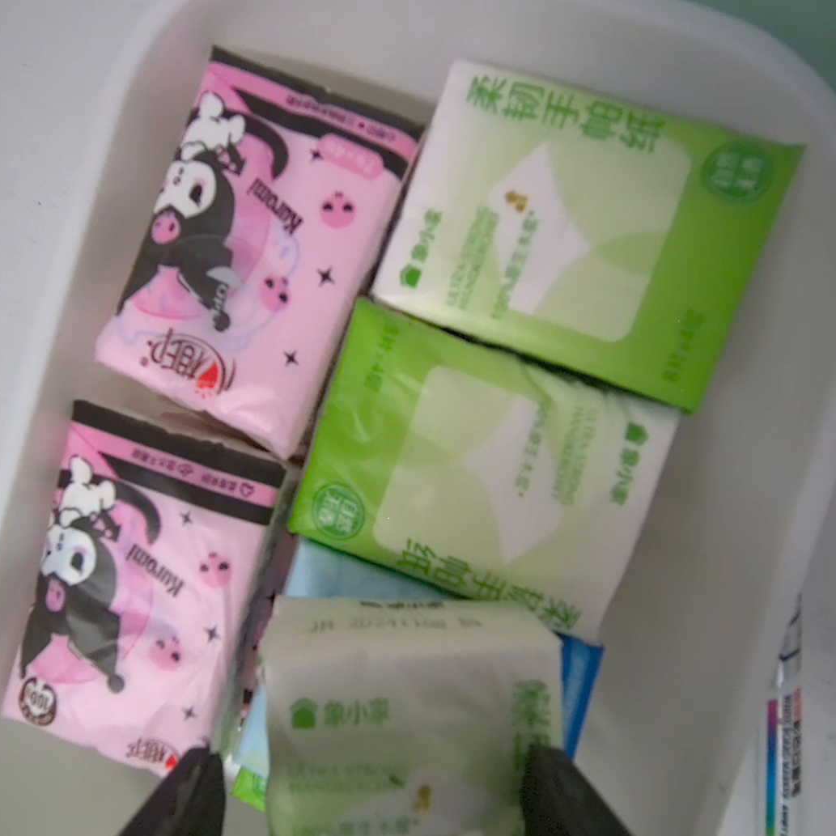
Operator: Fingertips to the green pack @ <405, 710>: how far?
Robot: 2.2 centimetres
